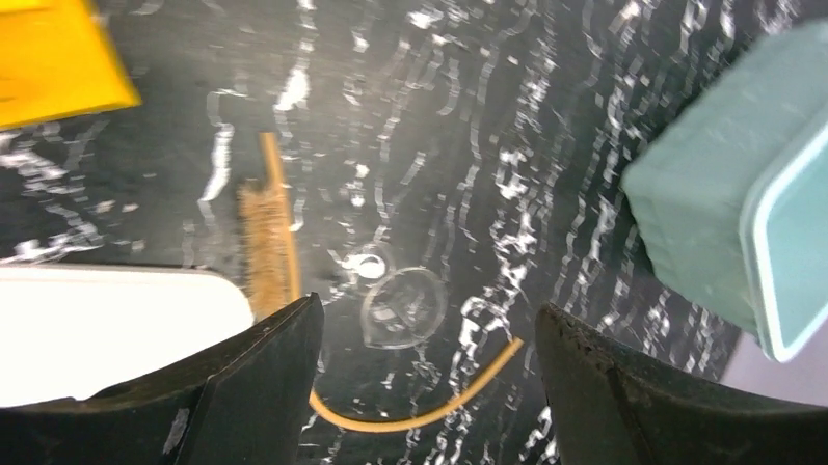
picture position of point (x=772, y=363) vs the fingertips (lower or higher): lower
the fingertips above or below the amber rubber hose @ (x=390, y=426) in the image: above
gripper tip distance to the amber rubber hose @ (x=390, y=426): 29 cm
